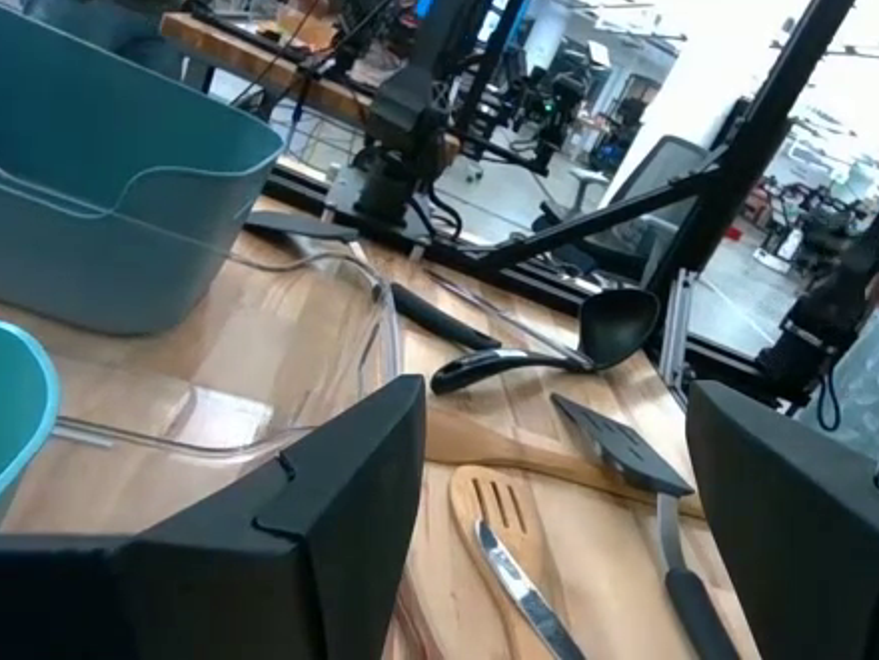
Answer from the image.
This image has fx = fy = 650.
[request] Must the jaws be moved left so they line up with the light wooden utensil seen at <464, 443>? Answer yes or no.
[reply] Yes.
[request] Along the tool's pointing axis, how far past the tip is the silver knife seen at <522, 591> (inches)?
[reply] About 6 in.
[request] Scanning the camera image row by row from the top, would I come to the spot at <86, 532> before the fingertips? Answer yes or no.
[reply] No.
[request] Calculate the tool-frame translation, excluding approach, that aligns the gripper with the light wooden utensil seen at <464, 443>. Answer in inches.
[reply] 1 in left and 7 in down.
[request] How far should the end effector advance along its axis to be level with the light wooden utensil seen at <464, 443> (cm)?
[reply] About 27 cm.
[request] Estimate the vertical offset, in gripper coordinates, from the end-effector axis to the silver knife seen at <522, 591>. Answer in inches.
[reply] 7 in down.
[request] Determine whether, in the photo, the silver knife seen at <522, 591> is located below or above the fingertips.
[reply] Below.
